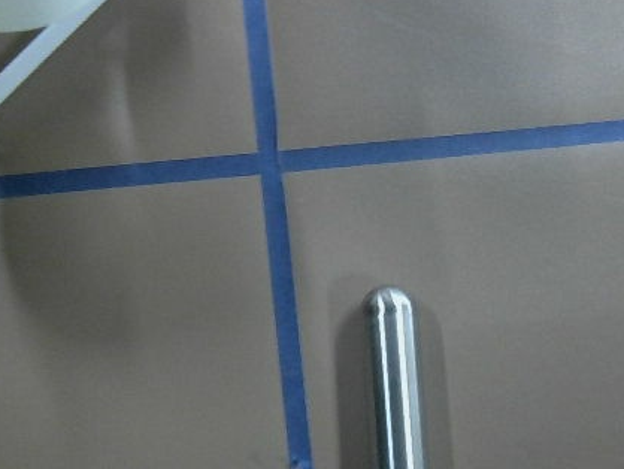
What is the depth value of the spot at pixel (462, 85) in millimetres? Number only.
312

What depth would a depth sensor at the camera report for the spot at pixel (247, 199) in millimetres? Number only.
307

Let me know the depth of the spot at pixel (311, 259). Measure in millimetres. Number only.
304

